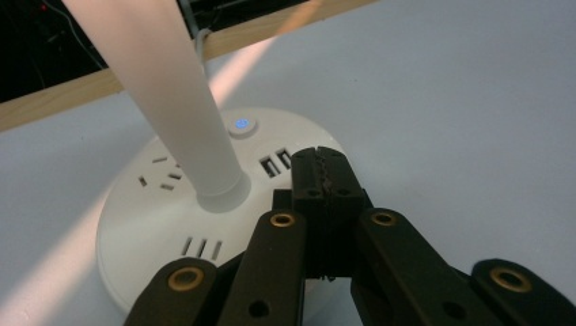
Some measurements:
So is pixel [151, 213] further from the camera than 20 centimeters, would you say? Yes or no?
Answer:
no
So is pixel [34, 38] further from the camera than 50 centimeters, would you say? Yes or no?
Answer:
yes
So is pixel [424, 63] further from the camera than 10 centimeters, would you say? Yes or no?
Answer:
yes
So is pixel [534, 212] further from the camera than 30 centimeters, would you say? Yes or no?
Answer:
no
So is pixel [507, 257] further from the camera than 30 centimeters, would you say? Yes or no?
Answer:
no
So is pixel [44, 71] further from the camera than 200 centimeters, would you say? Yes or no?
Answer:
no
